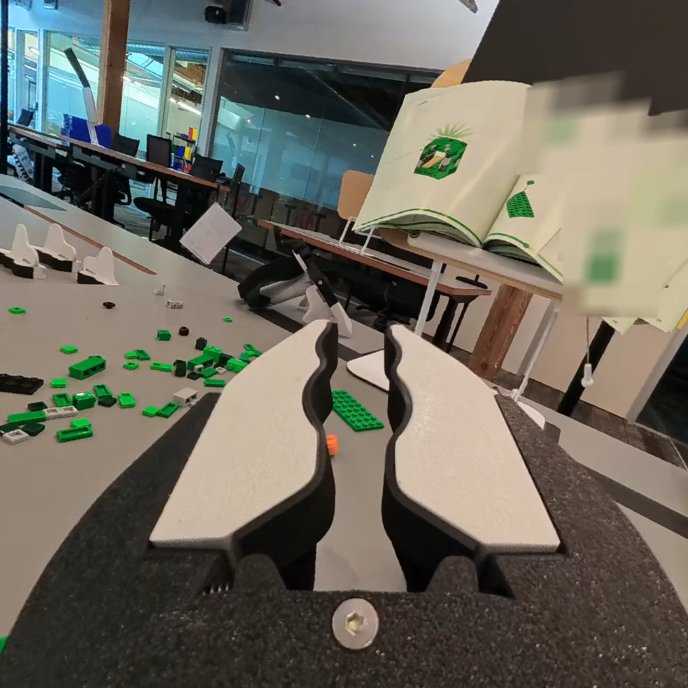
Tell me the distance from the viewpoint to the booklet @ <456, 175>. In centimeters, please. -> about 38.7 cm
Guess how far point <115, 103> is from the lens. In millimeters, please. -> about 4543 mm
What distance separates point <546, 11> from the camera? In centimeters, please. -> about 42.5 cm
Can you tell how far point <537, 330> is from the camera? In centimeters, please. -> about 350.1 cm
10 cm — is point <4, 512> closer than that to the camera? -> no
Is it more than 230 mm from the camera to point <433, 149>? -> yes
